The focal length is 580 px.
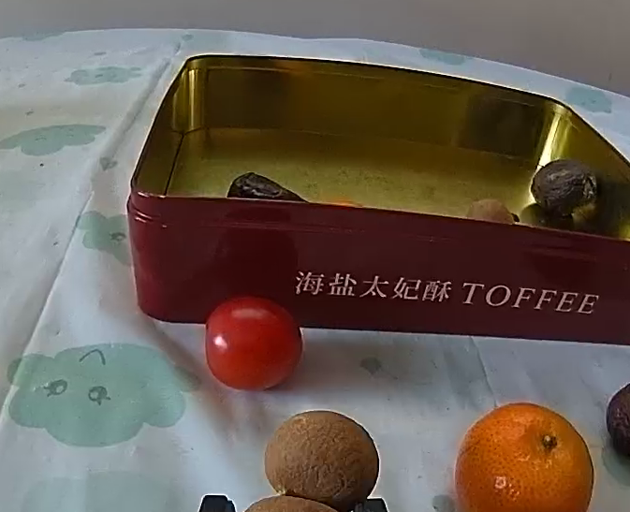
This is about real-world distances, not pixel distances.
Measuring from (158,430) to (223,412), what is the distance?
2.2 cm

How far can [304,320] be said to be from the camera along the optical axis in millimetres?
211

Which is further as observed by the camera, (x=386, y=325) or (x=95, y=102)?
(x=95, y=102)

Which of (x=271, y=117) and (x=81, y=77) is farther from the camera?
(x=81, y=77)

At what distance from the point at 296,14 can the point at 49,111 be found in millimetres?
386

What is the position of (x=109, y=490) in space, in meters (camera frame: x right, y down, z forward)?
(-0.059, 0.065, 0.147)

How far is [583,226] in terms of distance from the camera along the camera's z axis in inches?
12.30

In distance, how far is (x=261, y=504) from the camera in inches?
4.13

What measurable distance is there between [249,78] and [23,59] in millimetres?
286

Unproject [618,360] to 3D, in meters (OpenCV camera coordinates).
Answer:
(0.131, 0.040, 0.220)

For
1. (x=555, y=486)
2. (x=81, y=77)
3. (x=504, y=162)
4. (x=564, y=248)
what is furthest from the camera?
(x=81, y=77)

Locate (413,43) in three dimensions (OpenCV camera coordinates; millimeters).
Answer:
(122, -269, 681)

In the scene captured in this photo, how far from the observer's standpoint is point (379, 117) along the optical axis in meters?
0.354

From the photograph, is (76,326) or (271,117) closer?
(76,326)

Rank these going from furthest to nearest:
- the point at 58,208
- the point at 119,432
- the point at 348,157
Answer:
the point at 348,157, the point at 58,208, the point at 119,432

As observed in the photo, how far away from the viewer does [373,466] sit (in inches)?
4.73

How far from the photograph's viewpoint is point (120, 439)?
0.532ft

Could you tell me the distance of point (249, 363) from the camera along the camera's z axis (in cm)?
17.2

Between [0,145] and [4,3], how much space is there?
453 millimetres

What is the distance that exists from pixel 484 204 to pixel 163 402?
6.69 inches

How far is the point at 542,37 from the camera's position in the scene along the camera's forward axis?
67.1cm

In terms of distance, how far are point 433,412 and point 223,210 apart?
0.097 m

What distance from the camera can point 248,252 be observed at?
19.3 centimetres
